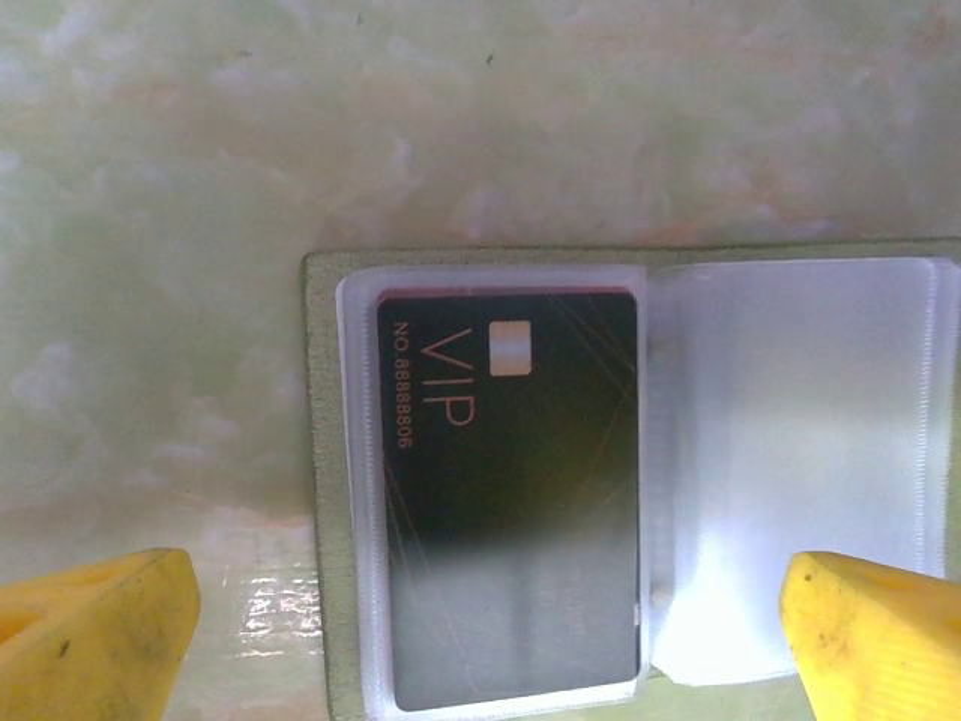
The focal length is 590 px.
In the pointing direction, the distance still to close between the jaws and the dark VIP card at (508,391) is 3.4 centimetres.
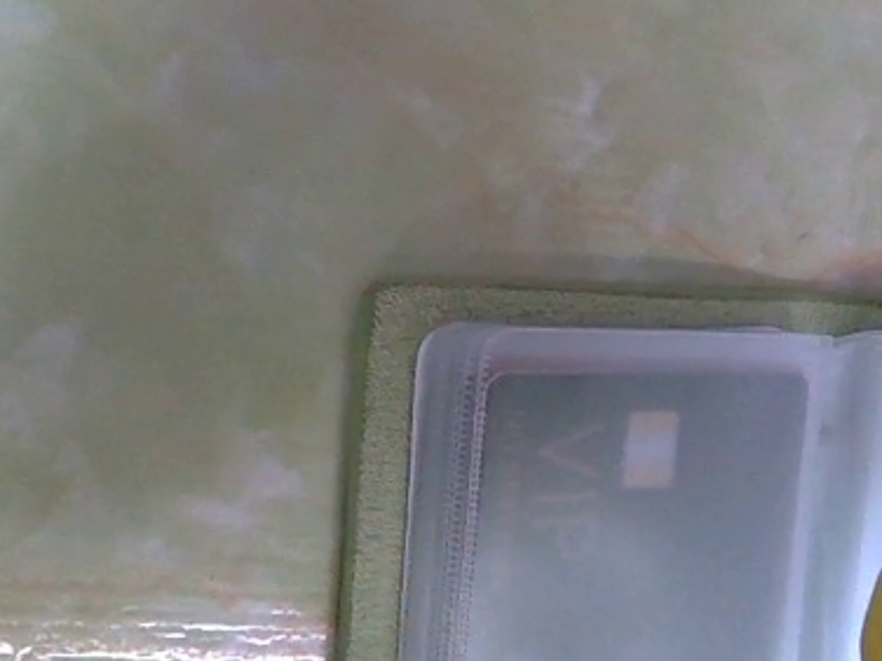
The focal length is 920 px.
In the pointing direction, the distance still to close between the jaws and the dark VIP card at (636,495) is 2.9 centimetres.
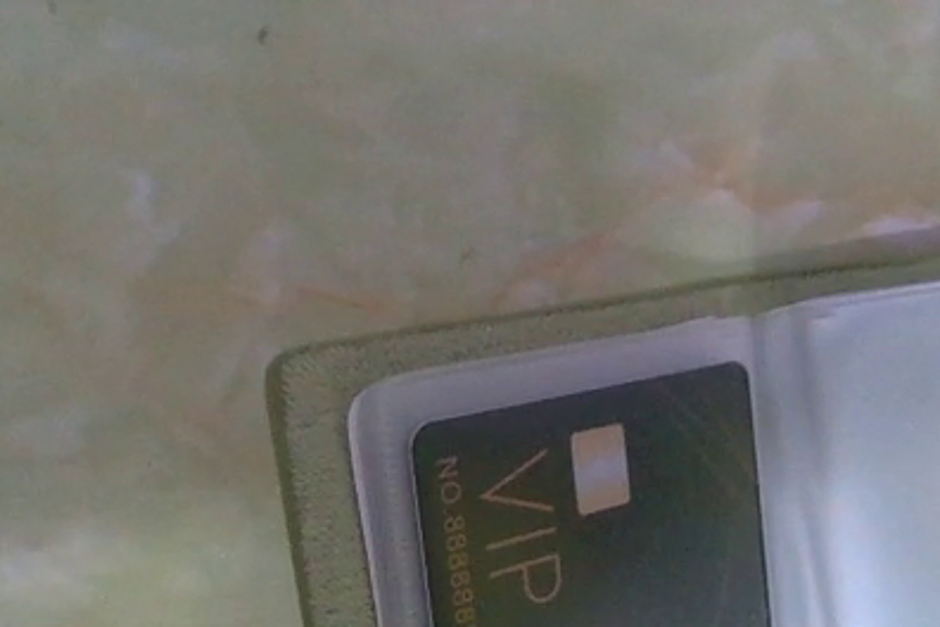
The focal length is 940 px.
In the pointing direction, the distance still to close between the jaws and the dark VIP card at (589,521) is 3.2 centimetres.
